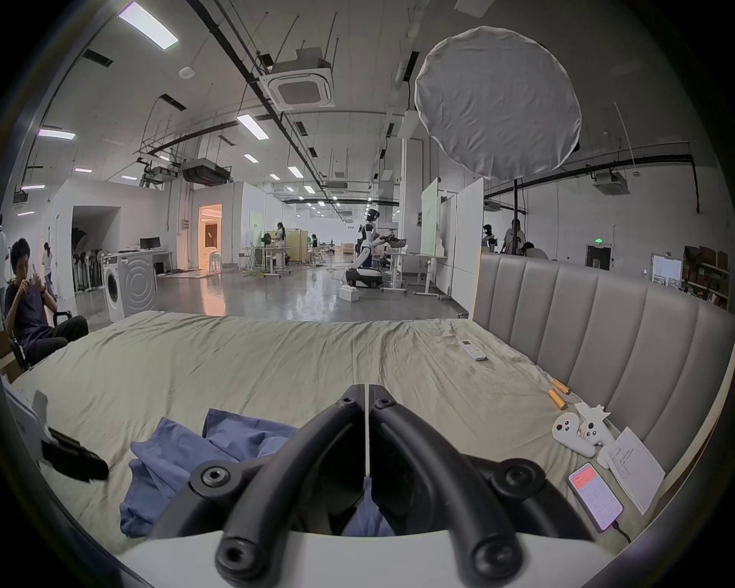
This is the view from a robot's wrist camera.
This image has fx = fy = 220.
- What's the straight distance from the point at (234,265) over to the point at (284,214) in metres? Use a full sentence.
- The real-world distance between the point at (234,265) and the point at (284,214) is approximately 2.47 meters.
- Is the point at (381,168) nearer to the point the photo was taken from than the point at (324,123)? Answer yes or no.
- No
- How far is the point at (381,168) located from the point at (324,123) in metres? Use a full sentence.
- The real-world distance between the point at (381,168) and the point at (324,123) is approximately 2.48 meters.
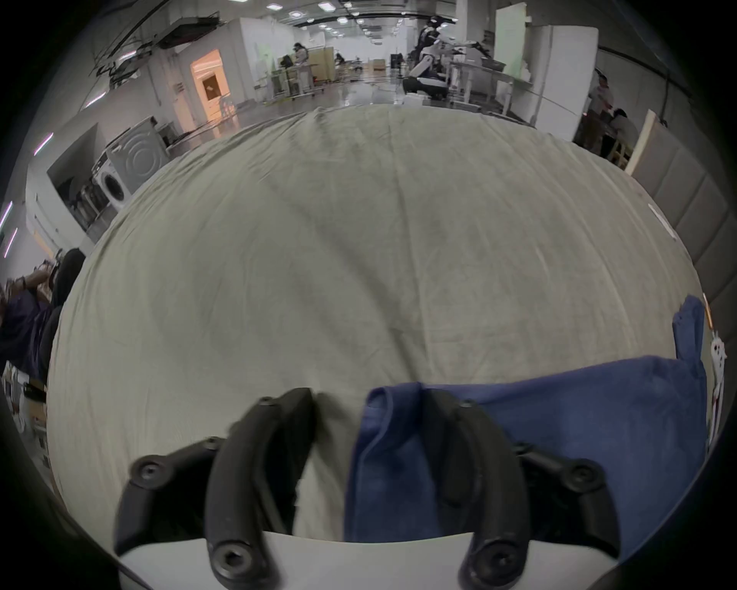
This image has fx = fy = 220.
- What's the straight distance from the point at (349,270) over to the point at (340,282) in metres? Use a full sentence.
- The real-world distance between the point at (349,270) and the point at (340,282) is approximately 0.01 meters.
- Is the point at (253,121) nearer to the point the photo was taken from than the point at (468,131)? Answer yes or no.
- No
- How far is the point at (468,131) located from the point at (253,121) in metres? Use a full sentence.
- The real-world distance between the point at (468,131) and the point at (253,121) is approximately 4.19 meters.
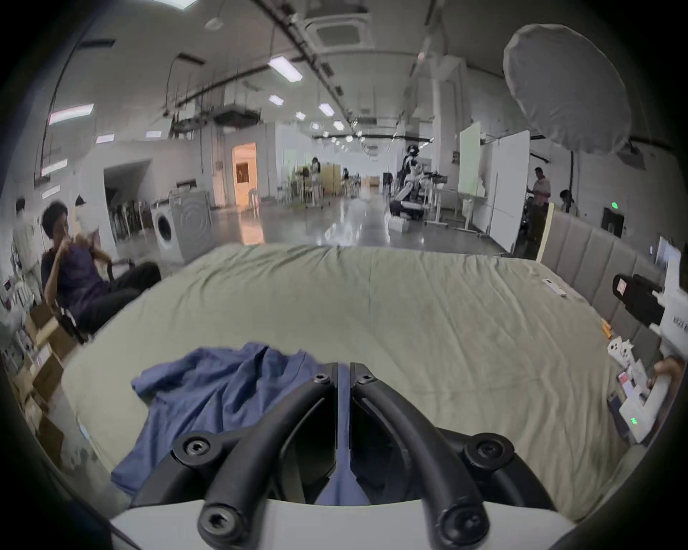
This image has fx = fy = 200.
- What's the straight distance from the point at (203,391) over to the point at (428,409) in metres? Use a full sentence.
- The real-world distance between the point at (203,391) and the point at (428,409) is approximately 0.42 meters.
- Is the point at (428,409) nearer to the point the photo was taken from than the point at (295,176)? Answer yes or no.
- Yes
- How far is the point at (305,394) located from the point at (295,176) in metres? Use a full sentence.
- The real-world distance between the point at (305,394) and the point at (295,176) is approximately 7.36 meters.
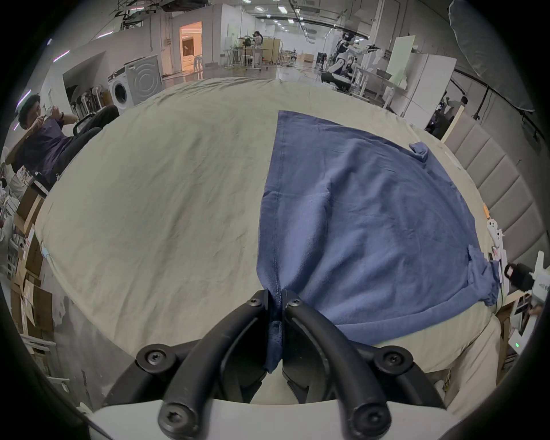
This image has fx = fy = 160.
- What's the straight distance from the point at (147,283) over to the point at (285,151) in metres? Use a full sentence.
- The real-world distance between the point at (147,283) and the point at (285,151) is approximately 0.29 meters.
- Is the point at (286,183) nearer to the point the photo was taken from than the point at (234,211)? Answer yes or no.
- No
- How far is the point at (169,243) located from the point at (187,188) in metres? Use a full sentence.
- The real-world distance between the point at (169,243) and the point at (187,188) is approximately 0.09 meters.
